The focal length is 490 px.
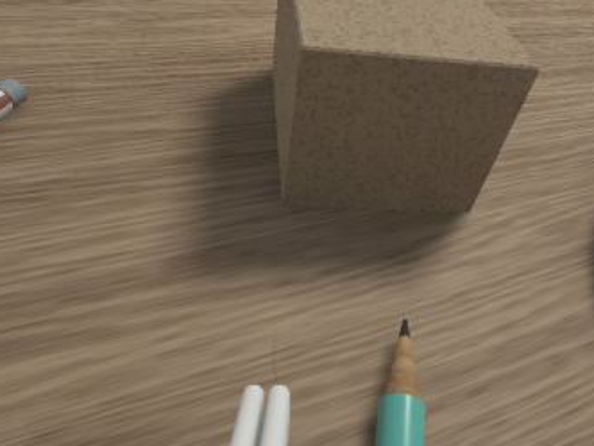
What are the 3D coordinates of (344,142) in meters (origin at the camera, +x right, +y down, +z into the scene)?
(0.016, -0.027, 0.161)

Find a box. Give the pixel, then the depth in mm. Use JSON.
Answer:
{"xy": [389, 79], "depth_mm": 146}

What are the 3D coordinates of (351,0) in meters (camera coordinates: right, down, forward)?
(0.019, -0.075, 0.165)

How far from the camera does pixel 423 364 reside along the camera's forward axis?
0.461ft

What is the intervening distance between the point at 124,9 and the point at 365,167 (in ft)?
0.629

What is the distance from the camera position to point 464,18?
166 millimetres

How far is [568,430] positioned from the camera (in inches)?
5.14

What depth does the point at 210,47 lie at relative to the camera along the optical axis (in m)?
0.261

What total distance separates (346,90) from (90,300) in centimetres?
9.7

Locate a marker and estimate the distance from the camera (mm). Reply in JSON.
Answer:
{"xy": [399, 441], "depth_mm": 113}

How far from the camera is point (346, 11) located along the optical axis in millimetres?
158

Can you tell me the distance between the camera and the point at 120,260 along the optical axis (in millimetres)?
156

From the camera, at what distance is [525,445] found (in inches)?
4.99

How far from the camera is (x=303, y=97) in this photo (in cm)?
14.8
